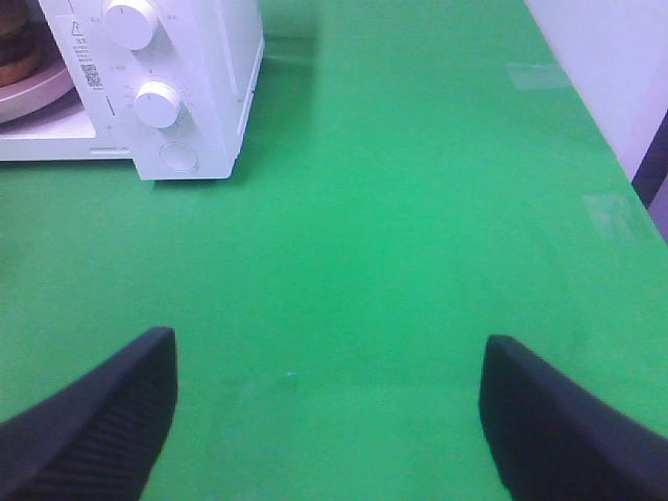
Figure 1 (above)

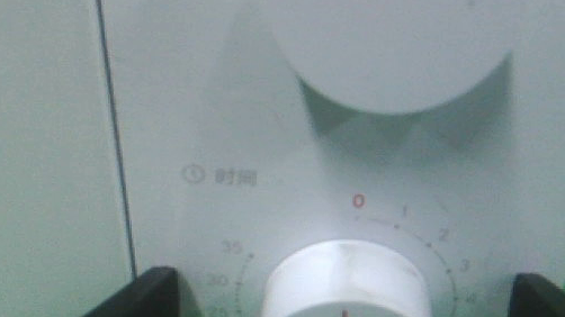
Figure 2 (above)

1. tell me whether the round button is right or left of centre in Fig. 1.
Left.
